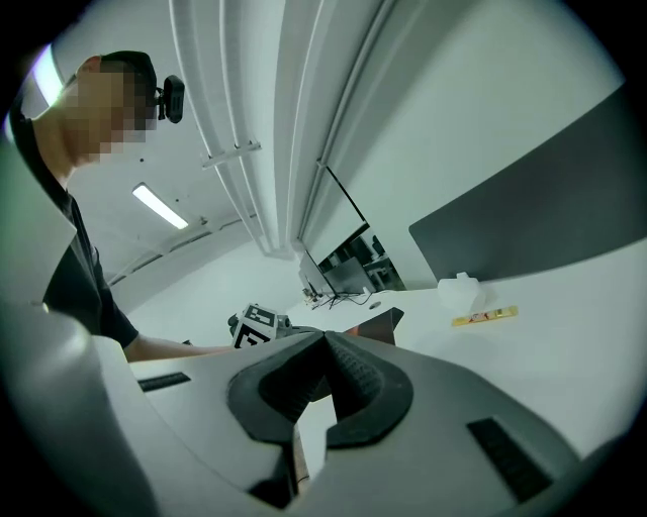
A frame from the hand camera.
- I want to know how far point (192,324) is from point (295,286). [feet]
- I get 8.2 feet.
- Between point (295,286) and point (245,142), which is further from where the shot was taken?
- Point (295,286) lies farther out.
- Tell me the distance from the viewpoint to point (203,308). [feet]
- I'd say 8.8 feet.
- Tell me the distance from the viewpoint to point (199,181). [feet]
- Estimated at 6.5 feet.
